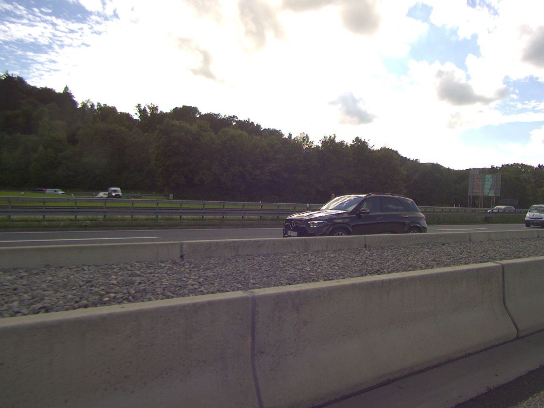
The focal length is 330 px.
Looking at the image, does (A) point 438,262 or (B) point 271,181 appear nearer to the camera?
(A) point 438,262

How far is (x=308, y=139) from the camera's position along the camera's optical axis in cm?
5811

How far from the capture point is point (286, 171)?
193 feet

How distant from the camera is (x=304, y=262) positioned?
455 centimetres

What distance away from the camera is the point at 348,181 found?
57968mm

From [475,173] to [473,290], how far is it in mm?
74420

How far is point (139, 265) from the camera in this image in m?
4.00

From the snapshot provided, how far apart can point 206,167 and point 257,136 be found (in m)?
10.0

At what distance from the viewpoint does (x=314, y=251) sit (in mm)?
5545

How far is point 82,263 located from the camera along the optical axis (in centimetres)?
407

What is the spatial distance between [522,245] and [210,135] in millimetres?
49559

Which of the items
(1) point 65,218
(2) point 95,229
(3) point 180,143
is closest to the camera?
(2) point 95,229

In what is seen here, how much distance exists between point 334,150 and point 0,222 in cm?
5081

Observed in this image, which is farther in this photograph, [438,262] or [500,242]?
[500,242]

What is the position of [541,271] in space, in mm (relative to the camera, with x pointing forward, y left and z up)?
(4786, -3881, -929)

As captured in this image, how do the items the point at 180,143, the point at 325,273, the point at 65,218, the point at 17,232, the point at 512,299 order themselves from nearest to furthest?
1. the point at 325,273
2. the point at 512,299
3. the point at 17,232
4. the point at 65,218
5. the point at 180,143

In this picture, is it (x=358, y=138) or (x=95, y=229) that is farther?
(x=358, y=138)

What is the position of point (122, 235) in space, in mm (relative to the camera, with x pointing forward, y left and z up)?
(12807, 5722, -1141)

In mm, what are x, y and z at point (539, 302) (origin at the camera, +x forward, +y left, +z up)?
(4536, -3644, -1286)

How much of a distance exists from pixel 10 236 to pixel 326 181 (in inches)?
2009

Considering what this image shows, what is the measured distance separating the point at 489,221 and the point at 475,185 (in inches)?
1571

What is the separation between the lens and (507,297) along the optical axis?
4230 millimetres

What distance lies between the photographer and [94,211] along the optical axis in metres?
17.2
